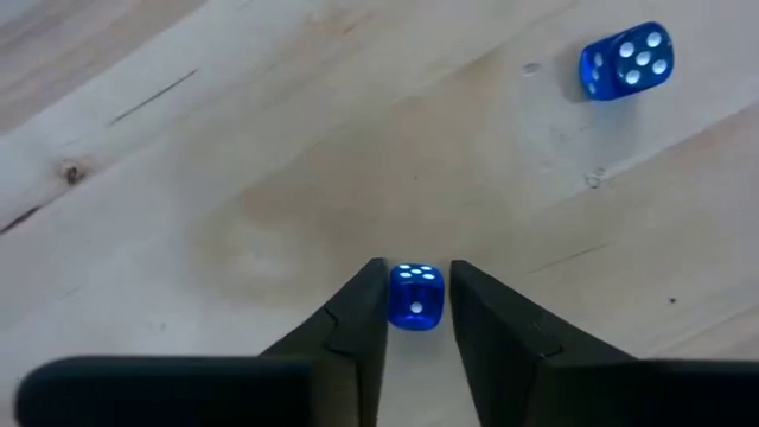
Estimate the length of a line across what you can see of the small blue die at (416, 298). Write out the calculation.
Real size: about 1.7 cm
Edges: (416, 263), (416, 330)
Apparent size = 330 - 263 = 67 px
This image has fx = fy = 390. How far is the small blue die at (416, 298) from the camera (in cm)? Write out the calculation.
Distance = focal length * real size / apparent size = 390 * 1.7 / 67 = 9.9 cm
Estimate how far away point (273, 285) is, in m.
0.101
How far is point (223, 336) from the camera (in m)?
0.105
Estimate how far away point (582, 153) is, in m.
0.091
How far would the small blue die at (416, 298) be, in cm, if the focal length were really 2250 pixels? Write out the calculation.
Distance = focal length * real size / apparent size = 2250 * 1.7 / 67 = 57.1 cm
